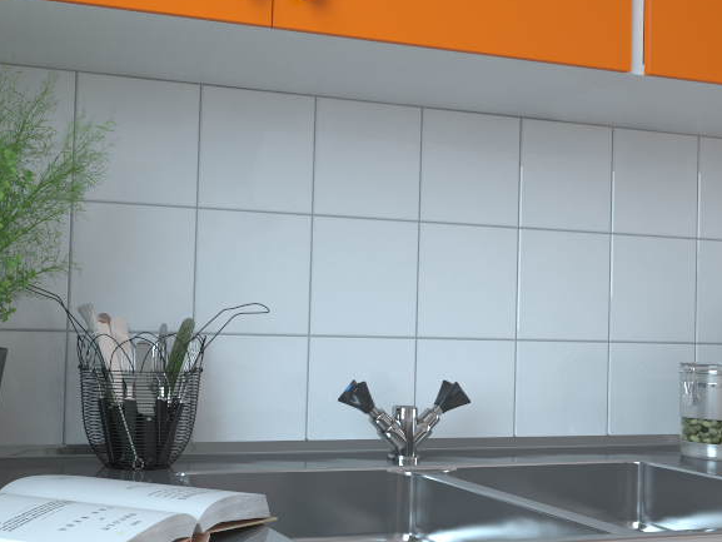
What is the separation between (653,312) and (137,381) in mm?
951

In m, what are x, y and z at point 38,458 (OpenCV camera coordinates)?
(-0.44, 0.26, 1.50)

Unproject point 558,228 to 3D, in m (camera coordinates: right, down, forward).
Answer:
(0.33, -0.07, 1.91)

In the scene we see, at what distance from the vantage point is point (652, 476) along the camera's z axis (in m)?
1.72

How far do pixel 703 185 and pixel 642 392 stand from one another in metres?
0.39

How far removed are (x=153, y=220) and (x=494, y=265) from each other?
0.58 meters

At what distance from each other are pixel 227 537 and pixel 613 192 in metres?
1.15

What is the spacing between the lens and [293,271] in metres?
1.70

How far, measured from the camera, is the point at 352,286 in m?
1.74

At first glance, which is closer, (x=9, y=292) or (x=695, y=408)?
(x=9, y=292)

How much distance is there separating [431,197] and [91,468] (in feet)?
2.32

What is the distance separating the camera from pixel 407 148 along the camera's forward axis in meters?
1.79

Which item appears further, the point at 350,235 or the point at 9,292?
the point at 350,235

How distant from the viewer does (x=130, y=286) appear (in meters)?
1.58

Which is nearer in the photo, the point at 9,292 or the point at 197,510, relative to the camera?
the point at 197,510

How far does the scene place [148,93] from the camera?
1601mm

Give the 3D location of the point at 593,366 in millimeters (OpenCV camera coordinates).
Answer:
(395, 162, 1935)

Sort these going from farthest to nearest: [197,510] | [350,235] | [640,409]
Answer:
[640,409]
[350,235]
[197,510]

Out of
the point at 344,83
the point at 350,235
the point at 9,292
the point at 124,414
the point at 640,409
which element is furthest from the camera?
the point at 640,409

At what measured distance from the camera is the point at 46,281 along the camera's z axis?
153 centimetres

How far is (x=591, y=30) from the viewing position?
150 cm

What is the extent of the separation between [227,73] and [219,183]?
0.56 ft

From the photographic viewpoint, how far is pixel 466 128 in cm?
183
